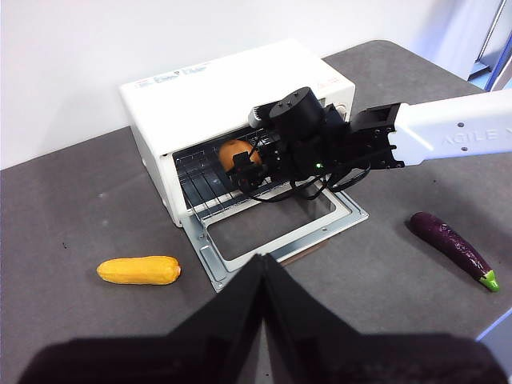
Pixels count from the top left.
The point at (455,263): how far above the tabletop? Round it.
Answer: 0 inches
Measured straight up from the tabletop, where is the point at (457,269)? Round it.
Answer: 0 inches
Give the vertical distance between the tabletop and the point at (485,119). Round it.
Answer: 12 inches
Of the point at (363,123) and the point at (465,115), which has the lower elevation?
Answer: the point at (363,123)
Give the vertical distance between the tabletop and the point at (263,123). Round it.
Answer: 8 inches
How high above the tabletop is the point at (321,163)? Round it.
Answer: 8 inches
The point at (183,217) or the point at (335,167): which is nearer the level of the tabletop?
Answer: the point at (183,217)
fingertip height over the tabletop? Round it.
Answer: 17 inches
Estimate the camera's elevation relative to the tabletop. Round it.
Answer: 21 inches
